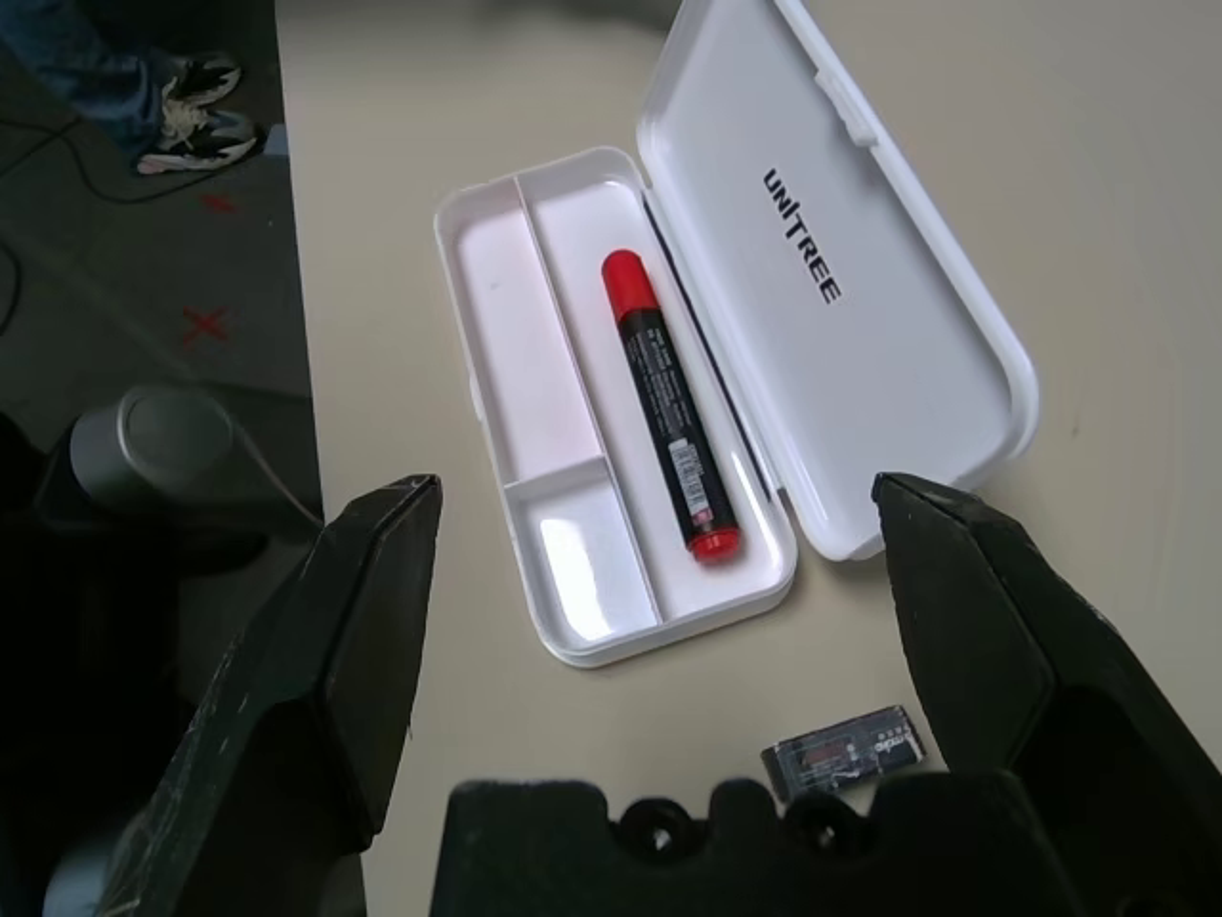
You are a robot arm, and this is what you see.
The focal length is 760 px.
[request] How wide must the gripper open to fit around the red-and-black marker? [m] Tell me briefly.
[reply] Around 0.016 meters across.
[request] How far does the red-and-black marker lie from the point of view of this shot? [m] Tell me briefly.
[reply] I'd say 0.241 meters.
